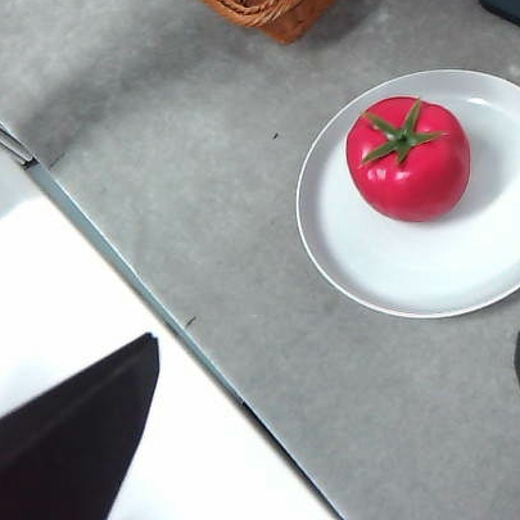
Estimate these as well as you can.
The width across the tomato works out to 0.08 metres.
